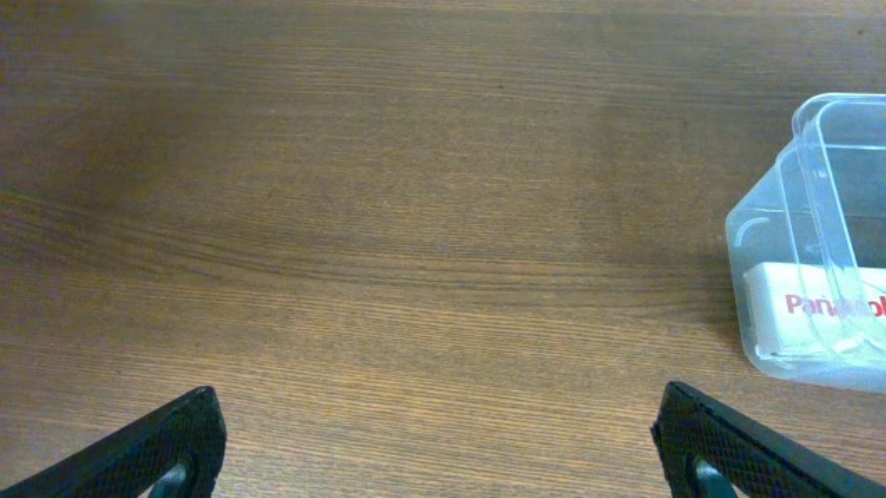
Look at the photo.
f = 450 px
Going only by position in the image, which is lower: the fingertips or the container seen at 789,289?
In the image, the fingertips appear lower than the container seen at 789,289.
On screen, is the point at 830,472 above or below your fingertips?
The point at 830,472 appears below the fingertips in the picture.
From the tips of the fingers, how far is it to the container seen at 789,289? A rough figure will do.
It measures 0.25 m.
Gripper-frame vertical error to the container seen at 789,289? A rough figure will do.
Move 0.06 m down.
